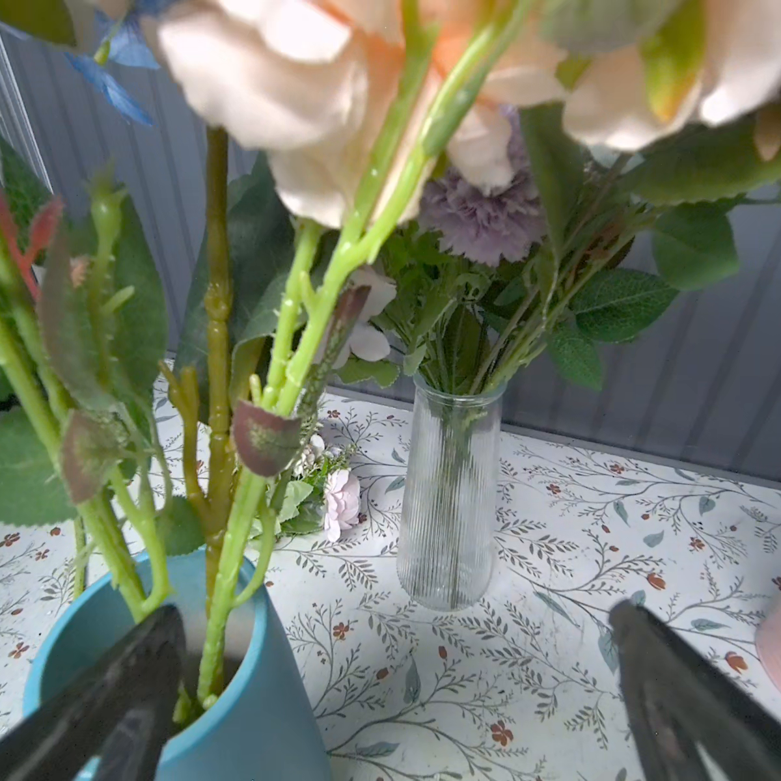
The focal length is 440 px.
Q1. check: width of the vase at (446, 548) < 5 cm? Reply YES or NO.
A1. NO

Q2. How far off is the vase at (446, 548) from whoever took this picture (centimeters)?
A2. 34.9 cm

